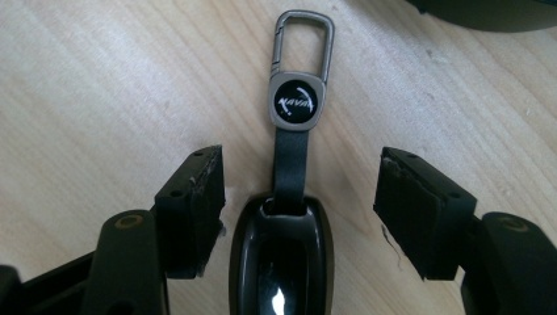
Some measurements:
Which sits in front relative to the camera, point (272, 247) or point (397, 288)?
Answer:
Point (272, 247) is the nearer one.
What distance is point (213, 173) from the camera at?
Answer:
The depth is 3.4 in.
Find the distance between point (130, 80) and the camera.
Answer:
Close to 4.3 in.
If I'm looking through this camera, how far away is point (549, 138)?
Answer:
Approximately 4.7 in.
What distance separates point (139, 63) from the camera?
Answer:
About 4.2 in.
